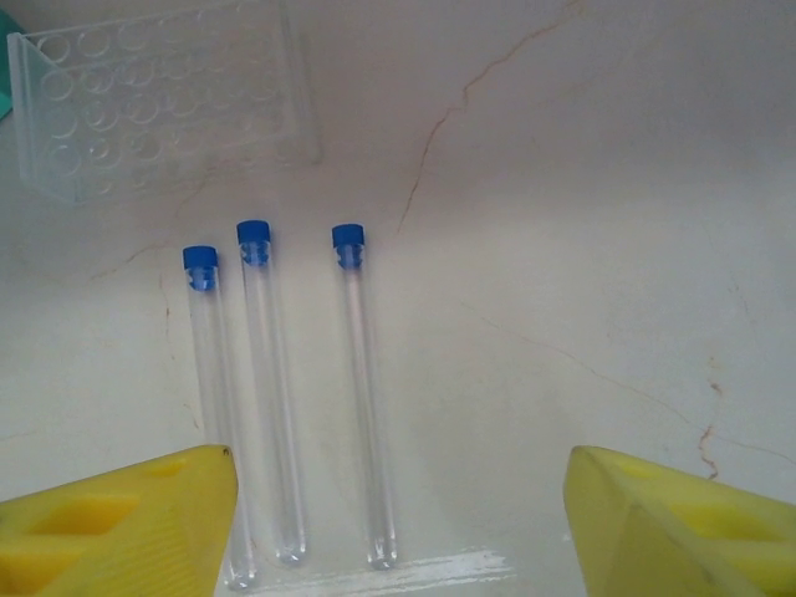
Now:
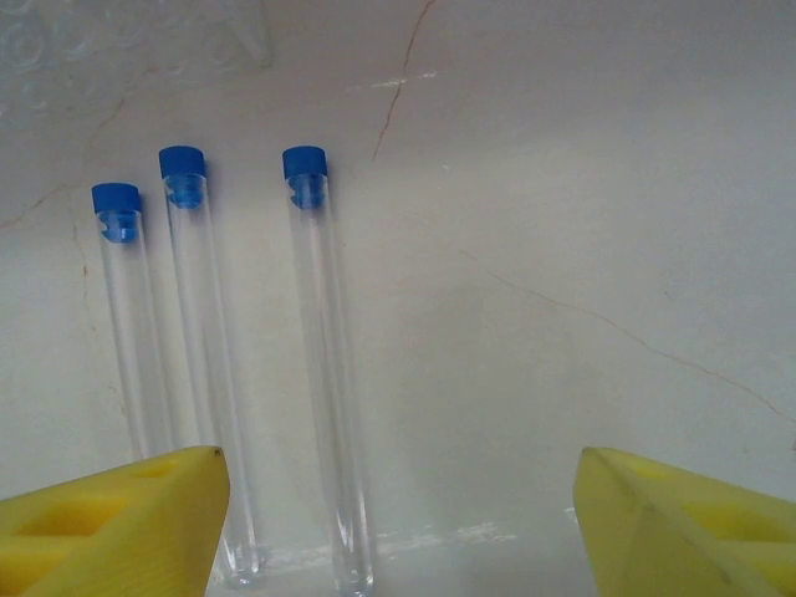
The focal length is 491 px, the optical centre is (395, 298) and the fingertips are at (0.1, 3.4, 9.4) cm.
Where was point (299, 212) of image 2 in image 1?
[343, 271]
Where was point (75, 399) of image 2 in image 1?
[155, 416]
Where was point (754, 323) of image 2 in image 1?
[670, 357]
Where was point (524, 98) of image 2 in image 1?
[507, 194]
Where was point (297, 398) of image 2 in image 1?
[338, 413]
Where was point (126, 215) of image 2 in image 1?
[208, 270]
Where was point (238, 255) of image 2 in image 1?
[294, 303]
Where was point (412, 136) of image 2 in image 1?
[426, 217]
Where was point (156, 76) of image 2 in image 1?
[232, 167]
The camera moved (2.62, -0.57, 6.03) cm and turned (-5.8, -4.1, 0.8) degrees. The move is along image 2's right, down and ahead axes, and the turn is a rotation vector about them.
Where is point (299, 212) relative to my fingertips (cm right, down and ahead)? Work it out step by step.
Match in image 1: (343, 271)
Lens distortion: small
Corrected for the turn = (343, 271) rotated by (5.8, 4.1, -0.8) degrees = (377, 221)
Shift in x = 377 - 299 = 78 px
Pixels from centre = 377 - 395 = -18 px
Depth = (focal length × move right - pixels from centre × move ahead) / shift = (491 × 2.62 - (-18) × 6.03) / 78 = (1286.42 - (-108.54)) / 78 = 1394.96 / 78 = 17.9 cm
Right of the camera = (x - centre x) × depth / focal length = (299 - 395) × 17.9 / 491 = -3.5 cm
Down from the camera = (y - centre y) × depth / focal length = (212 - 298) × 17.9 / 491 = -3.1 cm
Offset = (right, down, depth) - fingertips = (-3.5, -3.1, 17.9) - (0.1, 3.4, 9.4) = (-3.6, -6.5, 8.5) cm
Would closing now pinch that exact spot? no
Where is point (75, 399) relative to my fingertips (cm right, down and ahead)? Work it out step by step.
Match in image 1: (155, 416)
Lens distortion: small
Corrected for the turn = (155, 416) rotated by (5.8, 4.1, -0.8) degrees = (202, 365)
Shift in x = 202 - 75 = 127 px
Pixels from centre = 202 - 395 = -193 px
Depth = (focal length × move right - pixels from centre × move ahead) / shift = (491 × 2.62 - (-193) × 6.03) / 127 = (1286.42 - (-1163.79)) / 127 = 2450.21 / 127 = 19.3 cm
Right of the camera ≈ -12.8 cm
Down from the camera ≈ 4.0 cm
Offset = (right, down, depth) - fingertips = (-12.8, 4.0, 19.3) - (0.1, 3.4, 9.4) = (-12.9, 0.6, 9.9) cm
Would closing now pinch that exact spot? no
